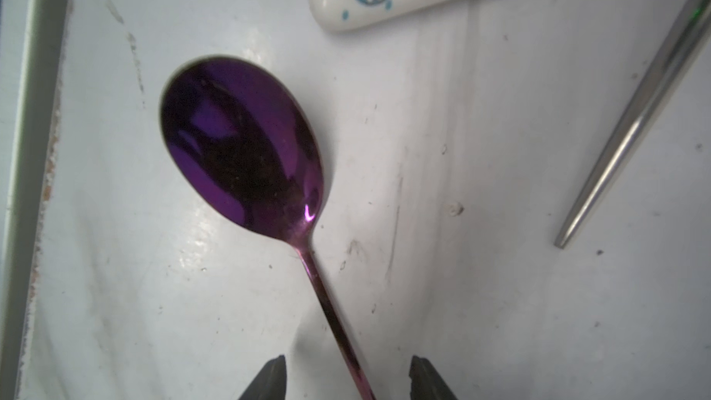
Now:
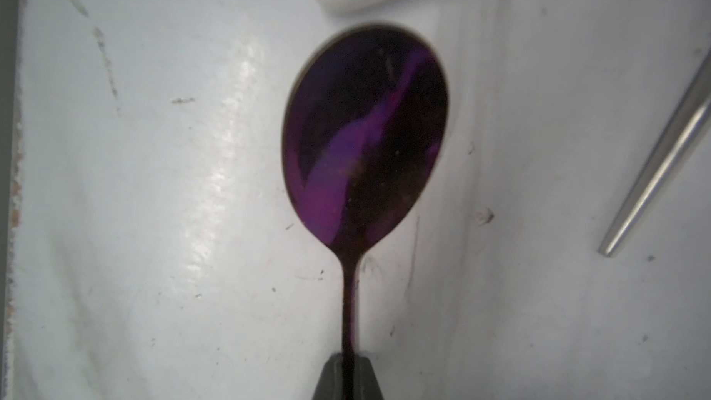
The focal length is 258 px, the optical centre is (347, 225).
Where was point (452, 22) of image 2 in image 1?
[429, 43]
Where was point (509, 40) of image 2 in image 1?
[476, 60]
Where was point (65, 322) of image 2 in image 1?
[83, 289]
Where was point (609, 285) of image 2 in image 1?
[564, 275]
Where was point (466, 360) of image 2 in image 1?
[439, 338]
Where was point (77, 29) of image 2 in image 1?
[113, 34]
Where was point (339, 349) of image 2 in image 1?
[326, 324]
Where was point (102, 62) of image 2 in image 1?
[133, 62]
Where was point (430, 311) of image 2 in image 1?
[408, 292]
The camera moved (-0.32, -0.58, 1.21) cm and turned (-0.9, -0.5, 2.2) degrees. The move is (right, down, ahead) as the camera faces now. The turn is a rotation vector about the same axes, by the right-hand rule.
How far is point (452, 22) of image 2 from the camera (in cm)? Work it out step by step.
In image 1: (429, 43)
Lens distortion: small, but non-square pixels can throw off triangulation
Depth: about 6.7 cm
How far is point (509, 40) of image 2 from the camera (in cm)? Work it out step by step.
In image 1: (476, 60)
Lens distortion: small, but non-square pixels can throw off triangulation
Depth: about 6.8 cm
